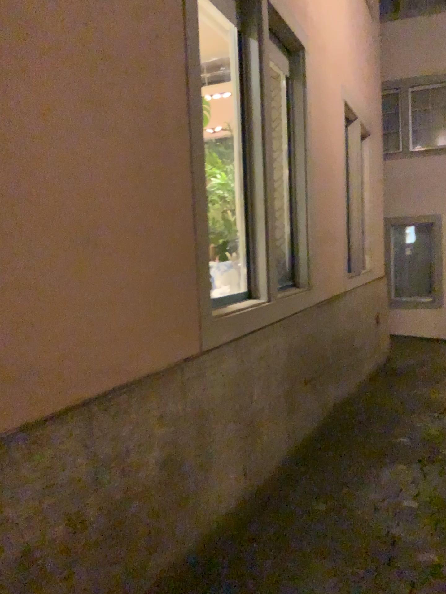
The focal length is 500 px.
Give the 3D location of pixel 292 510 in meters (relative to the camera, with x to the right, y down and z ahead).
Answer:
(0.41, 1.27, 2.85)

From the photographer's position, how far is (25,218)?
1443mm

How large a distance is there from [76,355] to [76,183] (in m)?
0.57

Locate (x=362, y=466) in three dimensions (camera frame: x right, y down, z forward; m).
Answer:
(1.01, 1.27, 3.58)

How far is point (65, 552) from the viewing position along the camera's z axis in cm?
153

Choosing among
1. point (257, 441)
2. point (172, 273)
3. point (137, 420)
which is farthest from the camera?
point (257, 441)

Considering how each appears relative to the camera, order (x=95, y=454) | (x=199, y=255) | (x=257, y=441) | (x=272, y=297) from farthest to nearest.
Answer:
(x=272, y=297), (x=257, y=441), (x=199, y=255), (x=95, y=454)

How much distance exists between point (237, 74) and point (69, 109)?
1.99 meters

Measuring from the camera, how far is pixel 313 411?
4234mm

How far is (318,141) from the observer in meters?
4.72

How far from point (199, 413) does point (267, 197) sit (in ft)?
5.39

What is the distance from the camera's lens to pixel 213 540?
2.45 metres

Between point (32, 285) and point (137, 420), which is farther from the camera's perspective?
point (137, 420)

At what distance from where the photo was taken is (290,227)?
411 centimetres

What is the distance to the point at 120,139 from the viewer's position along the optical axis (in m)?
1.88

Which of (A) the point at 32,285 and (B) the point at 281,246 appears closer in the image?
(A) the point at 32,285

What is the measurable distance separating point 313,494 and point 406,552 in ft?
2.42

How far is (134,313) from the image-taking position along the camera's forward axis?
1.95m

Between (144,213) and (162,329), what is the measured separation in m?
0.50

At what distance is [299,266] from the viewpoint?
420cm

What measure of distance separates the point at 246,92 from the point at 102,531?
2735 mm

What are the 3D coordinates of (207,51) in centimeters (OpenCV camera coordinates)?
(-11, -166, 343)
